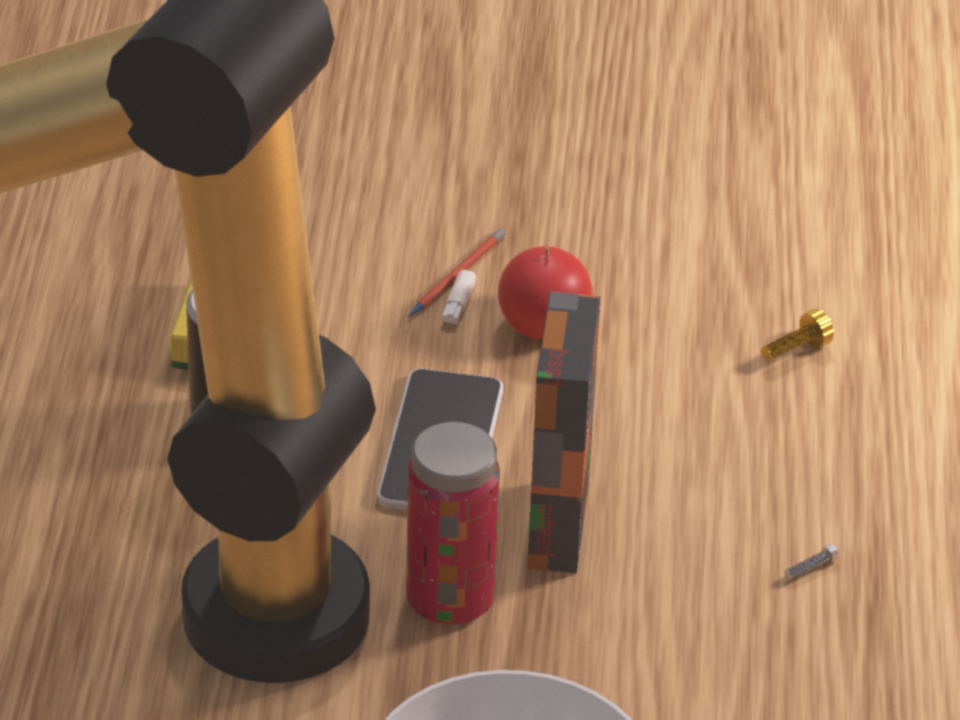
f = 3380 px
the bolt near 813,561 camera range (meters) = 2.38
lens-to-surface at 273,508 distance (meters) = 2.19
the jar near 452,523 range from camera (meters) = 2.27
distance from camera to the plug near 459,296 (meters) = 2.59
